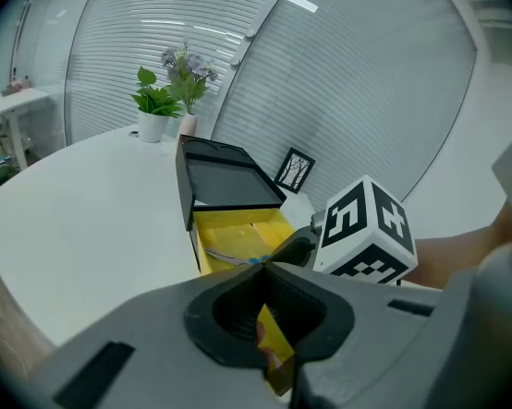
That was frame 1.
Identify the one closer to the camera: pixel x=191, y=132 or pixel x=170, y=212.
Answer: Pixel x=170, y=212.
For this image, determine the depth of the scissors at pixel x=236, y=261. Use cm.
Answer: 22.1 cm.
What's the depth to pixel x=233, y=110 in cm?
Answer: 43.5 cm.
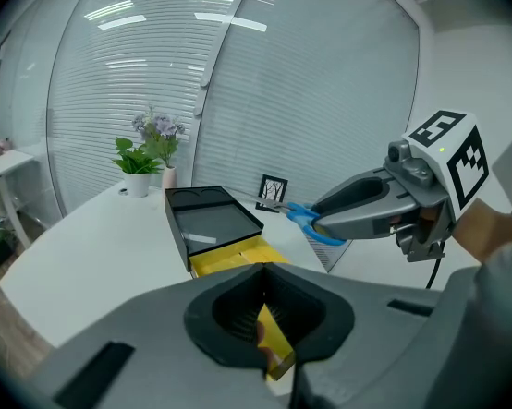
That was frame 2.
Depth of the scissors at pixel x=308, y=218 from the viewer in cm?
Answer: 15.0 cm.
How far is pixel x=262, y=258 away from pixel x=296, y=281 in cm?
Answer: 30.8 cm.
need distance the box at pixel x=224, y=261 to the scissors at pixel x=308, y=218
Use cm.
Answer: 25.2 cm.
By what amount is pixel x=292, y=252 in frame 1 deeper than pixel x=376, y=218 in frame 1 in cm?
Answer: 13.5 cm.
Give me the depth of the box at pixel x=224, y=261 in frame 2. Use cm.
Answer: 32.5 cm.
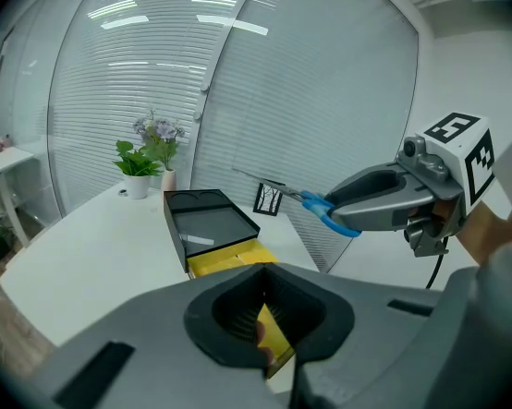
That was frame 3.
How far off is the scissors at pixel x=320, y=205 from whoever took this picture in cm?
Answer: 13.7 cm.
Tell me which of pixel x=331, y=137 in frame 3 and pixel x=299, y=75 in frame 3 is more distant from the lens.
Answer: Pixel x=331, y=137 in frame 3.
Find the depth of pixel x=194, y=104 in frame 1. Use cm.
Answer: 40.8 cm.
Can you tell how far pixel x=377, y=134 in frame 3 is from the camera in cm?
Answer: 54.9 cm.
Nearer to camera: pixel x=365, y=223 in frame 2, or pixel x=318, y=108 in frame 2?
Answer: Pixel x=365, y=223 in frame 2.
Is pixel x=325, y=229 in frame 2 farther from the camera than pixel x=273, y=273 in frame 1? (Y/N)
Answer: Y.
